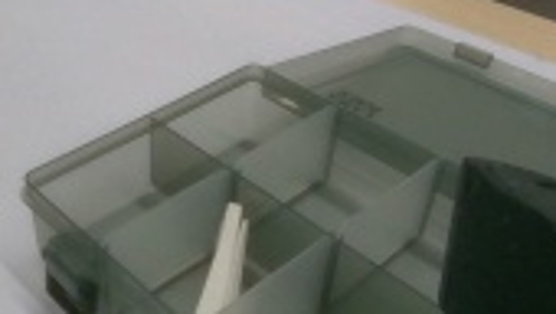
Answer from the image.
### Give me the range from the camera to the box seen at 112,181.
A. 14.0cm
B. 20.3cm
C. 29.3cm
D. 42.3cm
C

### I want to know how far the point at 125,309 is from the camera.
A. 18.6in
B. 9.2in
B

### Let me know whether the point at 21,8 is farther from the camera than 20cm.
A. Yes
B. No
A

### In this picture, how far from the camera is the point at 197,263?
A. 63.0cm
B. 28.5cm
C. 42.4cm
B

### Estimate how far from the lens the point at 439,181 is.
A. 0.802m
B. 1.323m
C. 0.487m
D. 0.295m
D

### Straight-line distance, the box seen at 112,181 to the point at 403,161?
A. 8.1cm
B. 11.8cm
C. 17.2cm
B

